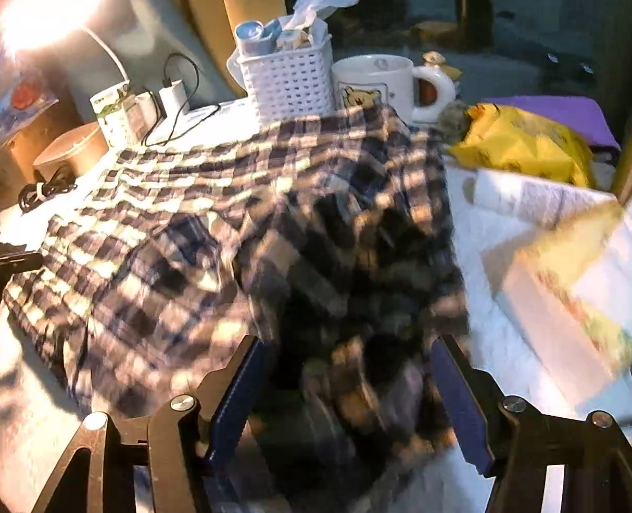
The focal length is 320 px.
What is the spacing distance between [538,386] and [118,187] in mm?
500

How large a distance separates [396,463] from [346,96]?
0.349 m

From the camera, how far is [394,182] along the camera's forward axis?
0.750 feet

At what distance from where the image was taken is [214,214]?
0.263m

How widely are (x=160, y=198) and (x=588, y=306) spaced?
0.392 metres

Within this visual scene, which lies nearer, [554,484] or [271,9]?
[554,484]

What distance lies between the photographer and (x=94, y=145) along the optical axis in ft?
1.516

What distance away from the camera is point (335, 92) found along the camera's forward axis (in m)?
0.343

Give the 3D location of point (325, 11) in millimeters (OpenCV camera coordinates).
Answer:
(4, -314, 325)

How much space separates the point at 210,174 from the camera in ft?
1.126

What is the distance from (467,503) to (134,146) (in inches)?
23.15

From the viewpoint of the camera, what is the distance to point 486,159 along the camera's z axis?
9.30 inches

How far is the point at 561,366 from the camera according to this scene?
0.134 m

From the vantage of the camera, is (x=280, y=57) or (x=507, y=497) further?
(x=280, y=57)

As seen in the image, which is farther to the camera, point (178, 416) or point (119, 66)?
point (119, 66)

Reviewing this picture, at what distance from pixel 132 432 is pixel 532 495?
0.314 ft

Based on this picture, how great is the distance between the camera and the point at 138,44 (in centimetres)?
36.0

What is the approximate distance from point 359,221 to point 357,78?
0.686 feet

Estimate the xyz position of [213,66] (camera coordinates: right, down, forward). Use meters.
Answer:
(-0.160, -0.284, 0.409)

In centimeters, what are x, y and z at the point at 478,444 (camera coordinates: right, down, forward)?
(4.0, 4.8, 6.3)

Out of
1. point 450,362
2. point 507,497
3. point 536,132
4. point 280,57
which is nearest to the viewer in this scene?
point 507,497

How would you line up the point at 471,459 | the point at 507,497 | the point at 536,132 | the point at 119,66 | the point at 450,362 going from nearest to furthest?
the point at 507,497, the point at 471,459, the point at 450,362, the point at 536,132, the point at 119,66

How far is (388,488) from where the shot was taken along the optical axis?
13.3 centimetres
